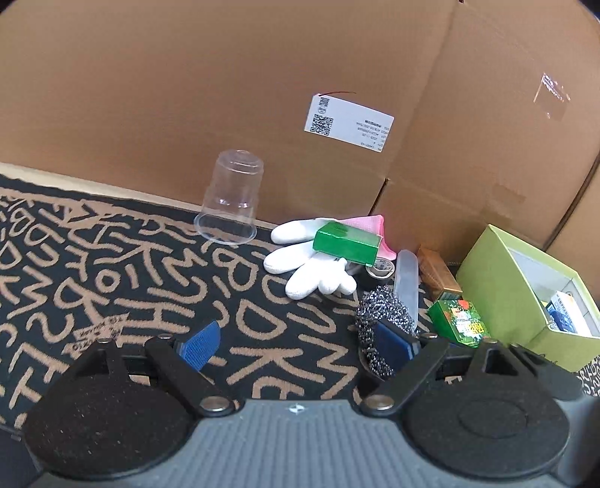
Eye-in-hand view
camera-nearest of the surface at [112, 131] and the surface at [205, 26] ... surface at [205, 26]
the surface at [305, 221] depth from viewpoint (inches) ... 11.8
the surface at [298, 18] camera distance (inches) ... 6.9
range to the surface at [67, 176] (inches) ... 10.4
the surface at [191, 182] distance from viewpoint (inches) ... 11.0
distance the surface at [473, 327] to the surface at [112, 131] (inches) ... 17.2
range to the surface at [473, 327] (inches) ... 9.3
